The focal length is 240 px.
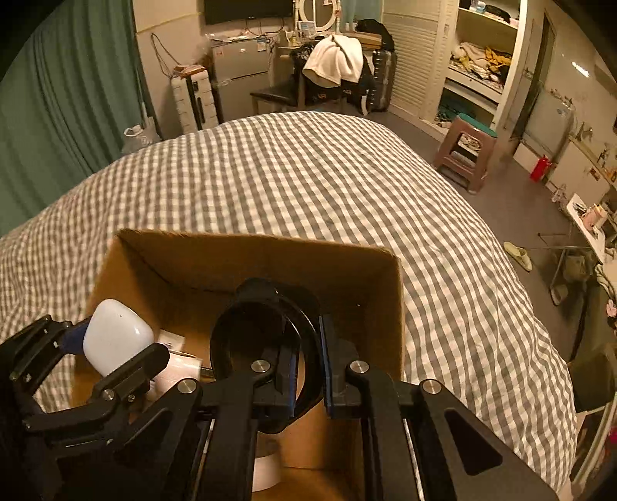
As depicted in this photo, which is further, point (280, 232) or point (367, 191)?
point (367, 191)

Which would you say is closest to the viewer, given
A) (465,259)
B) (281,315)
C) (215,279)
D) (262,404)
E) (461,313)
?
(262,404)

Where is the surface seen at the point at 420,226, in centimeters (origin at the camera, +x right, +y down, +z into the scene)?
(15.3, -4.4, 29.7)

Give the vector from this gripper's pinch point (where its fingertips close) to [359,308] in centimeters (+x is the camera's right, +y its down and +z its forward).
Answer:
(4.9, 1.2, 9.5)

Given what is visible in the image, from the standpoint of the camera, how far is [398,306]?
131 mm

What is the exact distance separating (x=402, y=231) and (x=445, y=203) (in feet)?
0.41

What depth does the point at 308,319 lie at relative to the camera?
0.10 metres

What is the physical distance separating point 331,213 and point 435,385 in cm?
25.6

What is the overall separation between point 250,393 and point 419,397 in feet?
0.18

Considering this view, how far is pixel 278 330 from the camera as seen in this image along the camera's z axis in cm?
10.5

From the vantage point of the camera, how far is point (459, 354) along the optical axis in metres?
0.20

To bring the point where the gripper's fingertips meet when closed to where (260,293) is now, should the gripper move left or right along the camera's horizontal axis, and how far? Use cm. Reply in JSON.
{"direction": "left", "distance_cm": 2.3}

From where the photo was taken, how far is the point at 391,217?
0.30 meters

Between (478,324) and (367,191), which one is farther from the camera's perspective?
(367,191)

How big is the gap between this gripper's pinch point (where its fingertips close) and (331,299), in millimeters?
88

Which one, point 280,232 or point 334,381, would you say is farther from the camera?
point 280,232

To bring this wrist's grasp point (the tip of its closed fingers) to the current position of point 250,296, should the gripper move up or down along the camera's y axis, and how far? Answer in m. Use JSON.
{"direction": "up", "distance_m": 0.019}

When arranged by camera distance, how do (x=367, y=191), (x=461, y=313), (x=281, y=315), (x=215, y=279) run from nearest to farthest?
(x=281, y=315) < (x=215, y=279) < (x=461, y=313) < (x=367, y=191)

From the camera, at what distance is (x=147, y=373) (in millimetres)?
92

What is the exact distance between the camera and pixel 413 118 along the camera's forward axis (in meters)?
1.92

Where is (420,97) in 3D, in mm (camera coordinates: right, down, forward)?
(1089, -1571, 1736)

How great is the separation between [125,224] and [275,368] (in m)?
0.32

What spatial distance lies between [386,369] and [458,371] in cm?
14.0

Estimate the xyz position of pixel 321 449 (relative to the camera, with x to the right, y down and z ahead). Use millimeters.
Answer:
(11, 173, 164)

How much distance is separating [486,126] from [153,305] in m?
1.93

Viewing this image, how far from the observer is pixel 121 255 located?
0.496ft

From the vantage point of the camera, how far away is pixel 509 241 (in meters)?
1.13
